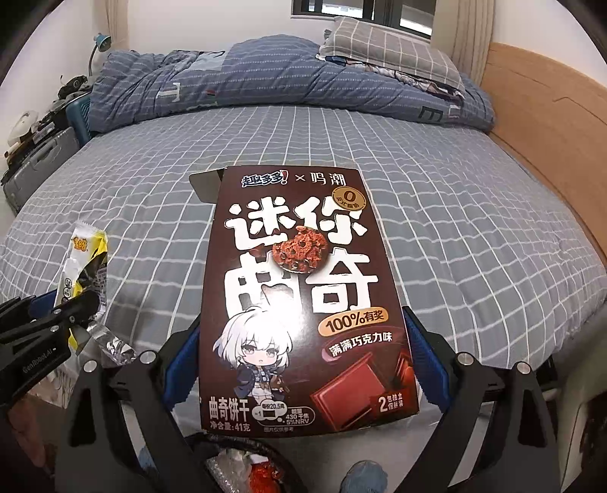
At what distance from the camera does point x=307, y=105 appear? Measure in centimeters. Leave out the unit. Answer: 80.2
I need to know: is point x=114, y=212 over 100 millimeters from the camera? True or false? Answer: true
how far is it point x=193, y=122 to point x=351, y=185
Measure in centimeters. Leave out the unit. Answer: 79.5
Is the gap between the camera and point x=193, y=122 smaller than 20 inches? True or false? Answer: false
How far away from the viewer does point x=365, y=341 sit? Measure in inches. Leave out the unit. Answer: 3.5
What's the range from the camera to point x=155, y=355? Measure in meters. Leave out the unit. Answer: 0.065
